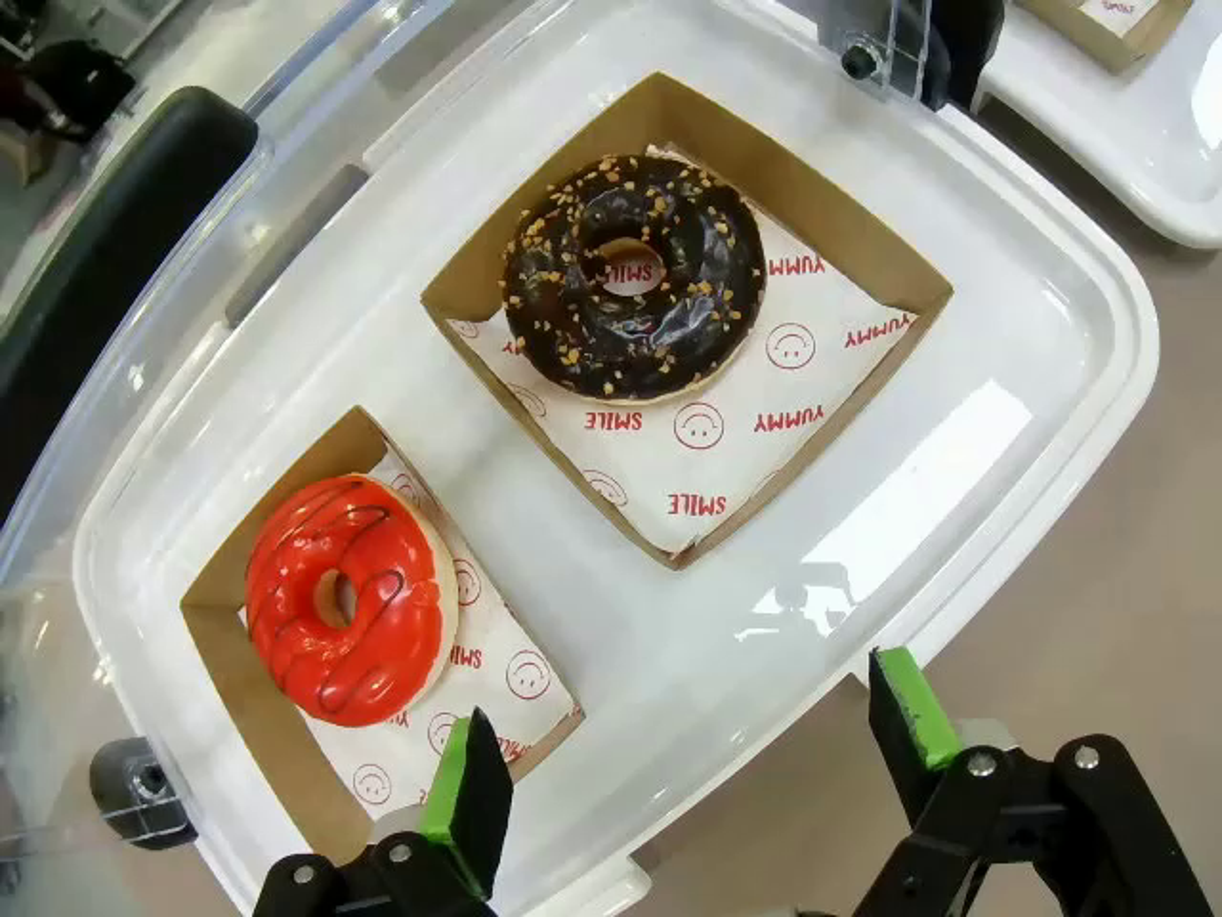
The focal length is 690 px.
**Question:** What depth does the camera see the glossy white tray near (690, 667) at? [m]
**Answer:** Estimated at 0.233 meters.

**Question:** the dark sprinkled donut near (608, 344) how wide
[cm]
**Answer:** roughly 8.8 centimeters

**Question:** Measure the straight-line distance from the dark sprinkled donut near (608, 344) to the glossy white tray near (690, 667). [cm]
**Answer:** approx 11.3 centimeters

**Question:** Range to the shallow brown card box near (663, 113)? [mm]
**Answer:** Estimated at 241 millimeters.

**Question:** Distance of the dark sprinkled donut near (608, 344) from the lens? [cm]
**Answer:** I'd say 22.3 centimeters.

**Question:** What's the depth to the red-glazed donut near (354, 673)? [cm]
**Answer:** It's roughly 22.8 centimeters from the lens.

